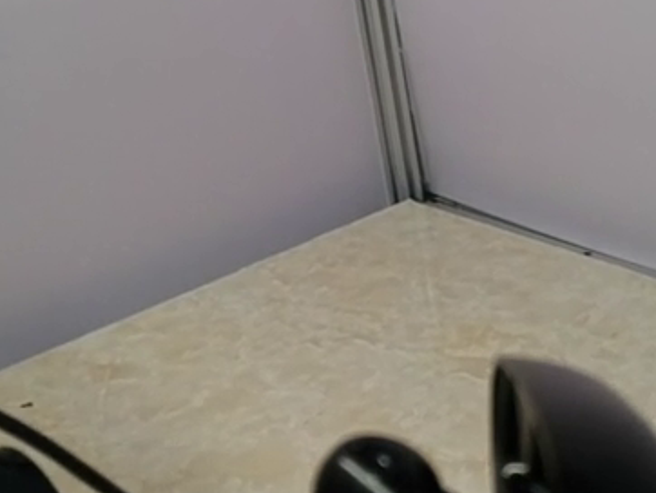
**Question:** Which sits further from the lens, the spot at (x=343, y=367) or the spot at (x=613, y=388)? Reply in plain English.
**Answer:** The spot at (x=343, y=367) is the more distant one.

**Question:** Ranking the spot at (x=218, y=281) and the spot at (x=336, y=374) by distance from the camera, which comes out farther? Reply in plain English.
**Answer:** The spot at (x=218, y=281) is more distant.

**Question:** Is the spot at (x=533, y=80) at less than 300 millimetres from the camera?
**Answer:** no

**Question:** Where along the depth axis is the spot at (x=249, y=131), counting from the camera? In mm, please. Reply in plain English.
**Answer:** Maybe 978 millimetres.

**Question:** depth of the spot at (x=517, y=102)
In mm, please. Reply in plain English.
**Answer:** Maybe 897 millimetres.

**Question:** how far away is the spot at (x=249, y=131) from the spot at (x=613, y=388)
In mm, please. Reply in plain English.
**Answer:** It's about 503 millimetres.

